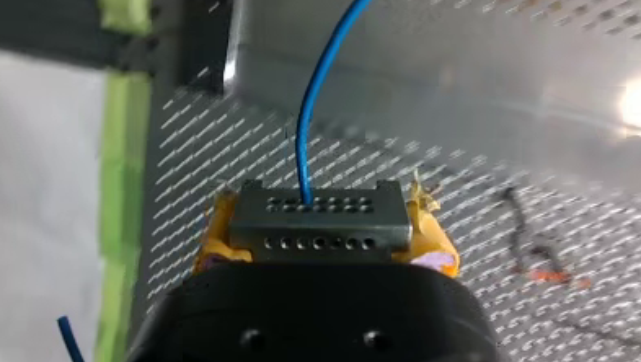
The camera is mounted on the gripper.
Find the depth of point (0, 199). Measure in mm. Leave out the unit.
630
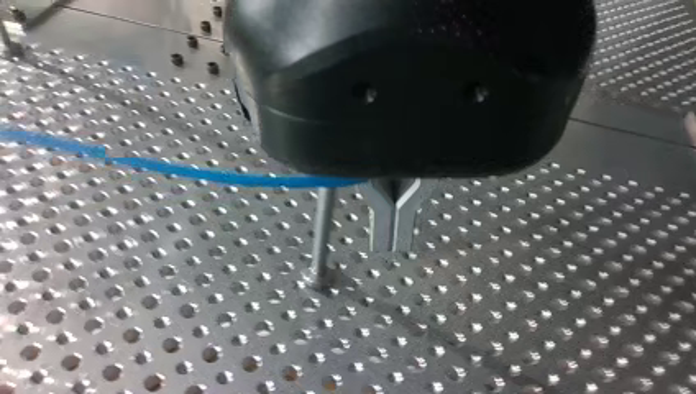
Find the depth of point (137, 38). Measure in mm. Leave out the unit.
428
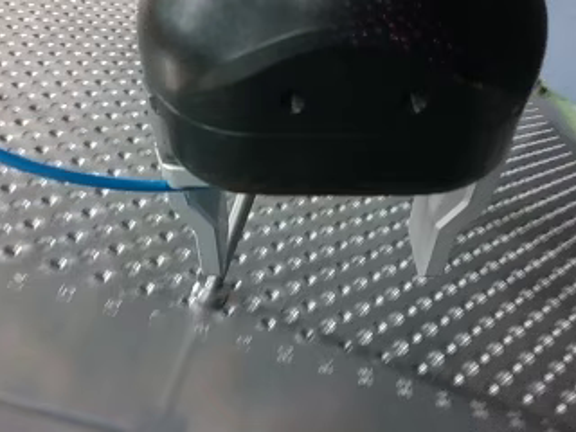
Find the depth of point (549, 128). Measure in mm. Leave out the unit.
672
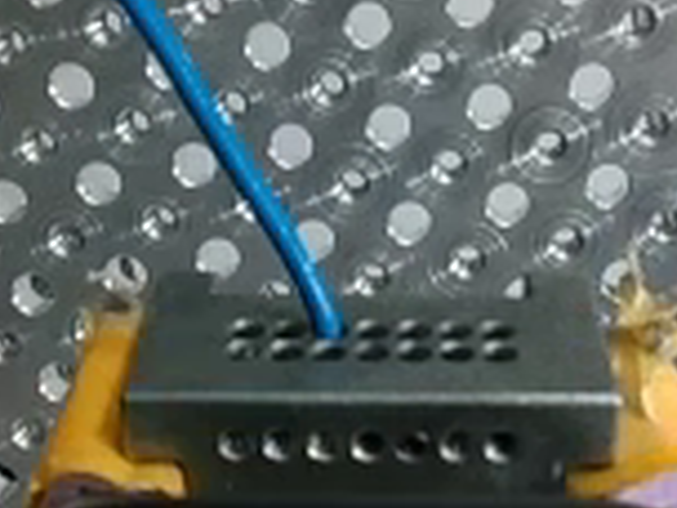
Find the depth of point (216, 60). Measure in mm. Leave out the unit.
292
